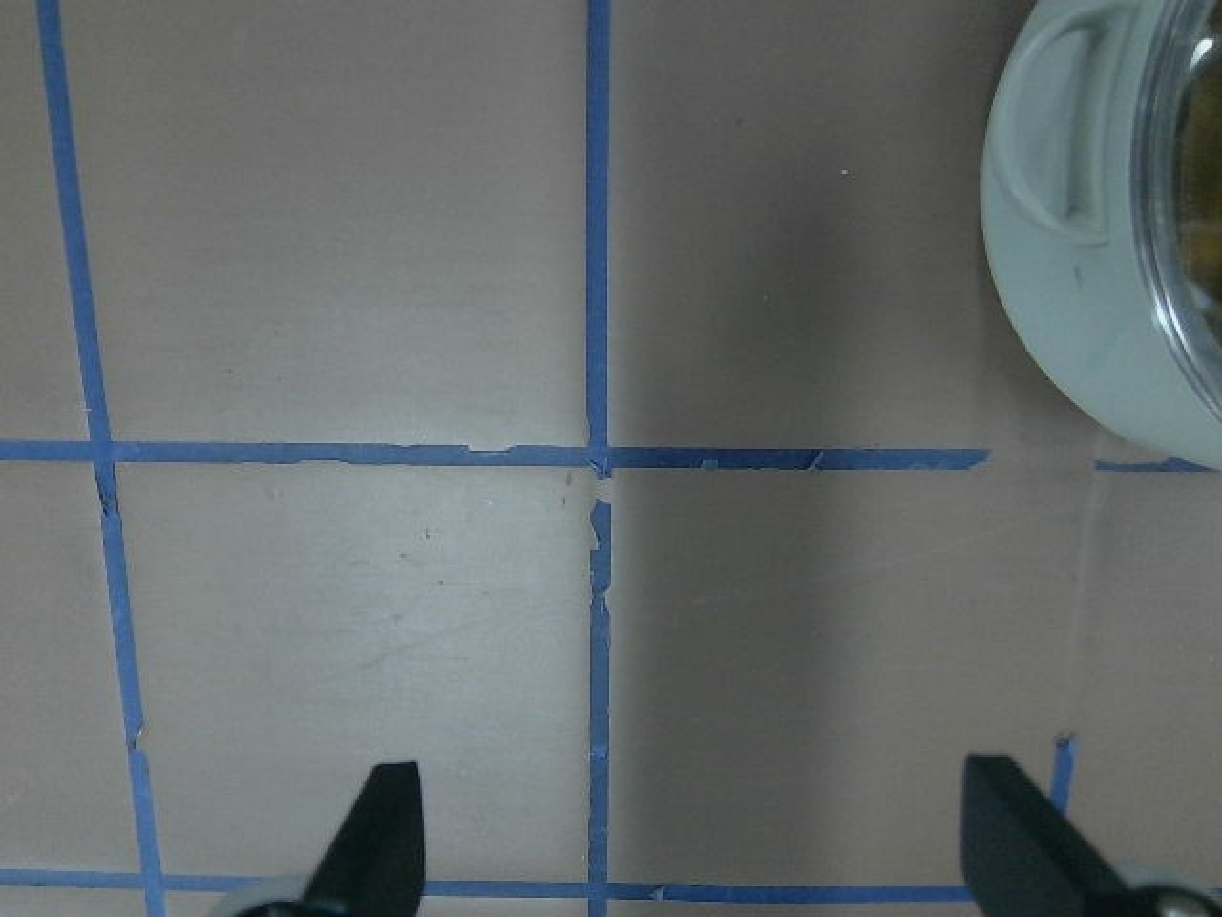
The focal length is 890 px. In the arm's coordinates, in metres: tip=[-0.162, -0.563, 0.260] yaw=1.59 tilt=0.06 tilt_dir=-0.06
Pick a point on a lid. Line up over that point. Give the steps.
Lid: pixel (1177, 151)
Going straight down, the gripper lands at: (648, 484)
Gap right in the picture ~ 0.158 m
Gap up in the picture ~ 0.127 m
Picture right, in the arm's axes = (cos(yaw), sin(yaw)) = (cos(1.59), sin(1.59)) = (-0.019, 1.000)
Picture up, in the arm's axes = (-sin(yaw), cos(yaw)) = (-1.000, -0.019)
Move = gap right * picture right + gap up * picture up = 0.158 * (-0.019, 1.000) + 0.127 * (-1.000, -0.019) = (-0.130, 0.156) m
New position = tip + move = (-0.162, -0.563) + (-0.130, 0.156) = (-0.292, -0.407) m
Distance to move = sqrt((-0.130)**2 + 0.156**2) = 0.203 m
Lined up before the move (within 0.02 m)? 0.203 >= 0.02, so no
